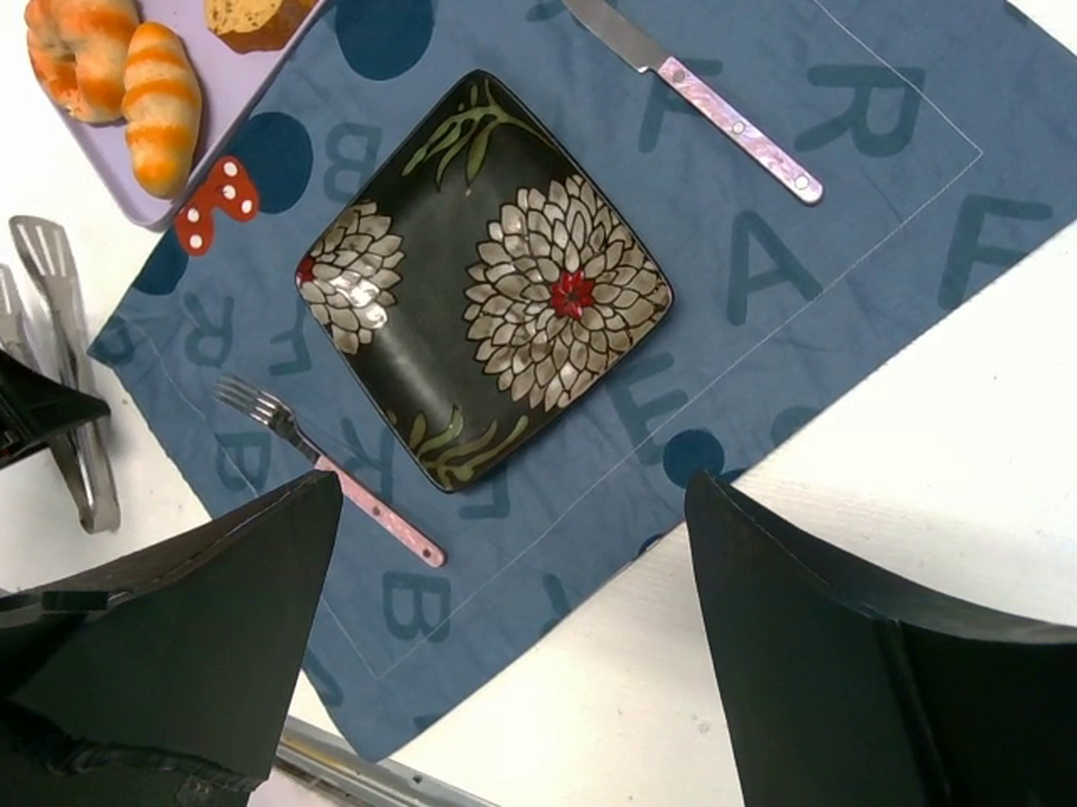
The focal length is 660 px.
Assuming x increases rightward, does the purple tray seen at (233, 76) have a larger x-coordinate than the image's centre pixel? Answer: no
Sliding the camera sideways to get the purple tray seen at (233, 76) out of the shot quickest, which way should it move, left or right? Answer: right
